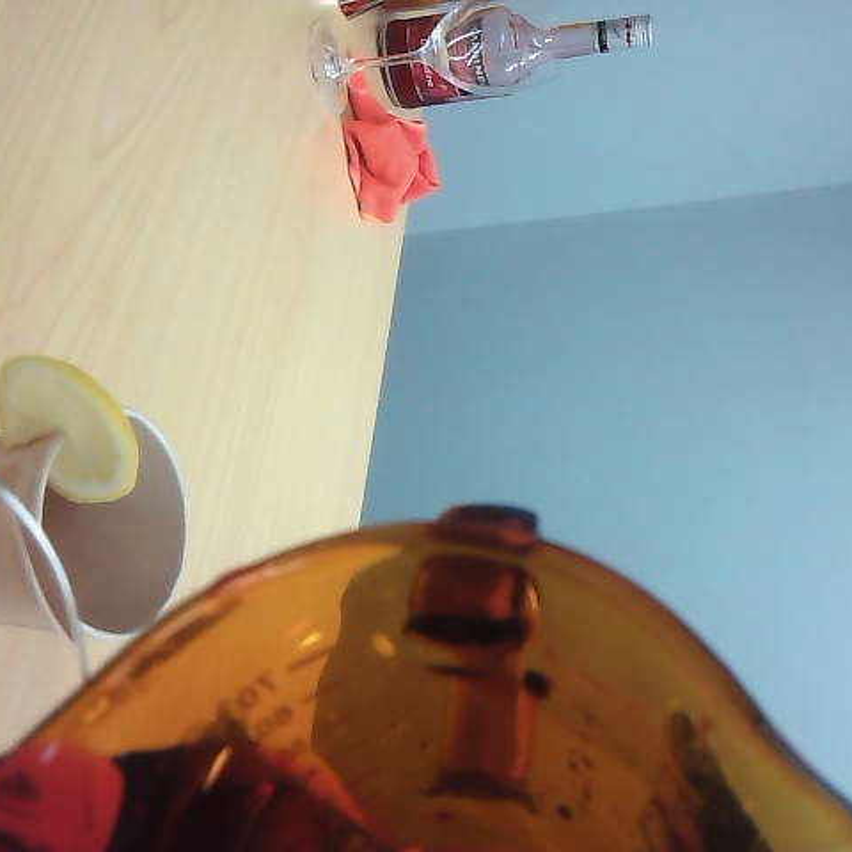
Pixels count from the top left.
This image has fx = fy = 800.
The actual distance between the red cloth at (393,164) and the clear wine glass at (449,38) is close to 12.2 cm.
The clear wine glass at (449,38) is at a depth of 72.2 cm.
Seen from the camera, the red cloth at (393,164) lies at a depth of 76.6 cm.
